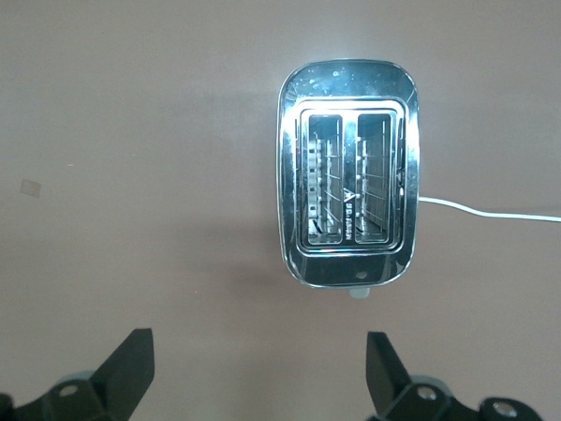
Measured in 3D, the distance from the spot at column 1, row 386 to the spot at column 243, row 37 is seventy centimetres.
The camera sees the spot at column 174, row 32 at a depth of fifty-four centimetres.
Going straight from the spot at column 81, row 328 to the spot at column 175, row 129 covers thirty-six centimetres.
